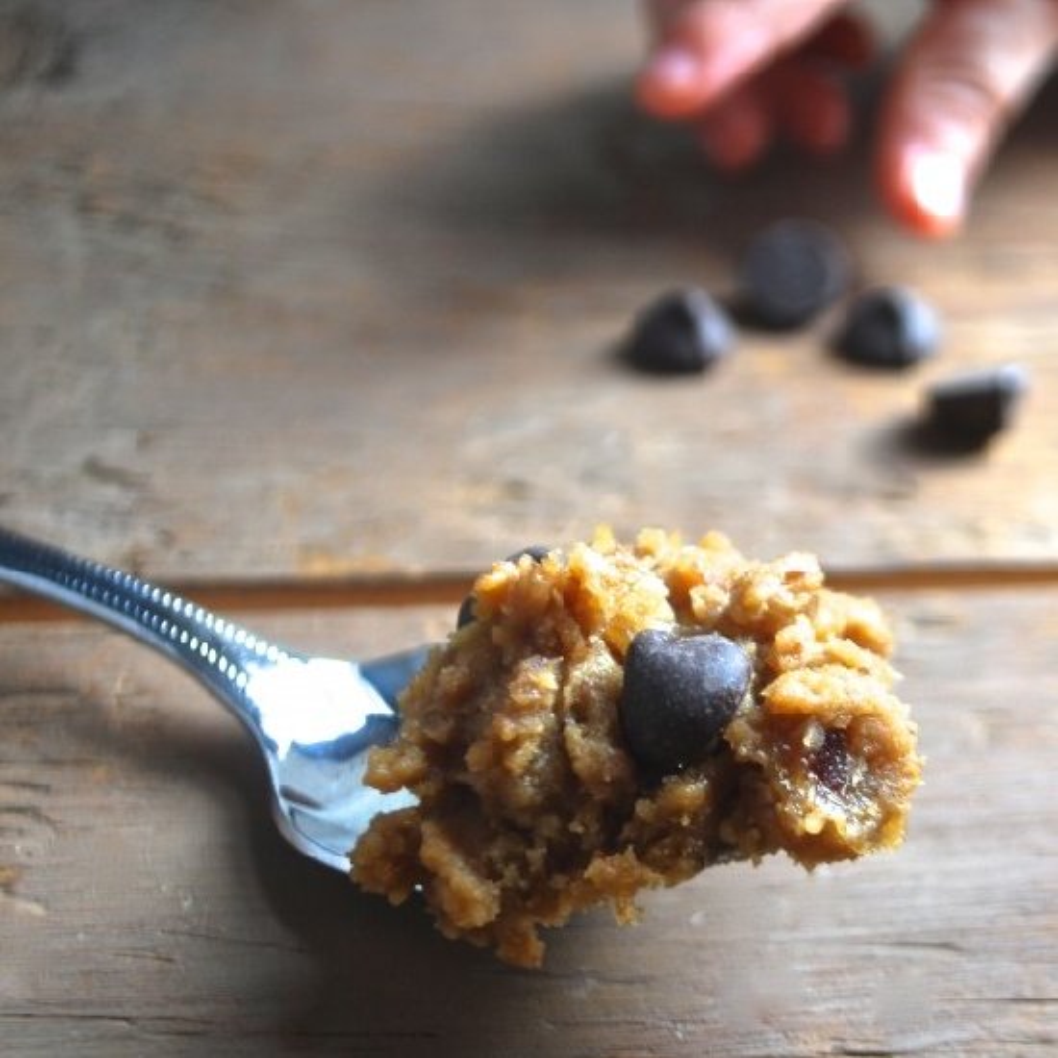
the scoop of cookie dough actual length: 4.4 centimeters
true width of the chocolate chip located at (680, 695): 1.1 centimeters
